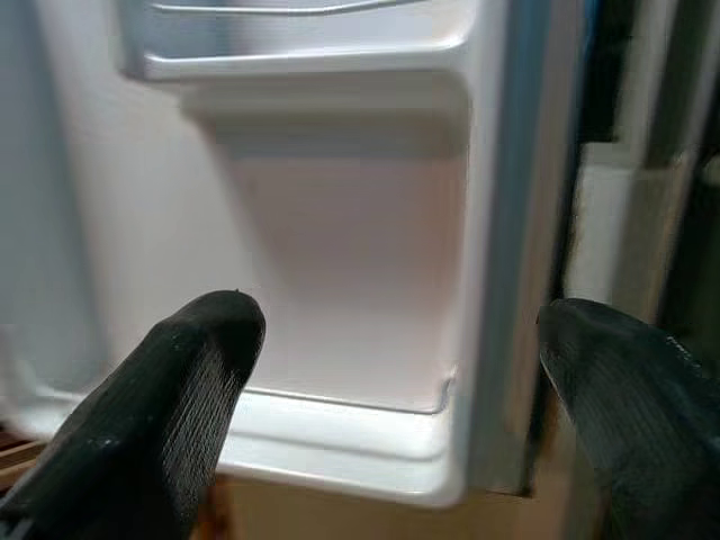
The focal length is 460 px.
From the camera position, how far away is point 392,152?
232 millimetres

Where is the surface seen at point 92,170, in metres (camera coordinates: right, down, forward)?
(-0.178, -0.067, 0.296)

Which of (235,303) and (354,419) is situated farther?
(354,419)

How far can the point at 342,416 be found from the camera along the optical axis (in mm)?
276

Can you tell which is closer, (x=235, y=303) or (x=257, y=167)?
(x=235, y=303)

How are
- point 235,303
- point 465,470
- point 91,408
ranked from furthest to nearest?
point 465,470
point 235,303
point 91,408

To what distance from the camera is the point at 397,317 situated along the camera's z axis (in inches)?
10.59

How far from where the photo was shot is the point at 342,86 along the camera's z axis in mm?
214

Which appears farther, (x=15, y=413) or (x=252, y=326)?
(x=15, y=413)

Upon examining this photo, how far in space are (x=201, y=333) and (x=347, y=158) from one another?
0.592 feet

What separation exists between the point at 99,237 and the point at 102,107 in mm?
87

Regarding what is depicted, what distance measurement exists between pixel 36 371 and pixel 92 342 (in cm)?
3.7

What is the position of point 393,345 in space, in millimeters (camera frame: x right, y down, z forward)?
(17, 44, 276)

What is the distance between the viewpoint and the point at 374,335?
27.8 centimetres

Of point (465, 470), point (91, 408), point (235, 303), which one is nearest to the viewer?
point (91, 408)

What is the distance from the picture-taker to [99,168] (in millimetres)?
296

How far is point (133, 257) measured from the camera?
1.037ft

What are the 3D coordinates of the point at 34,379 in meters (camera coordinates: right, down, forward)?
(-0.215, 0.069, 0.295)

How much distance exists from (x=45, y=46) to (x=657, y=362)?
33.4 centimetres

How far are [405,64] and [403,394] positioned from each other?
188 millimetres

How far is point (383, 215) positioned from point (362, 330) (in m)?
0.073

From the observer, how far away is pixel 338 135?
237 mm

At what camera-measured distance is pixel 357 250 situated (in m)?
0.260
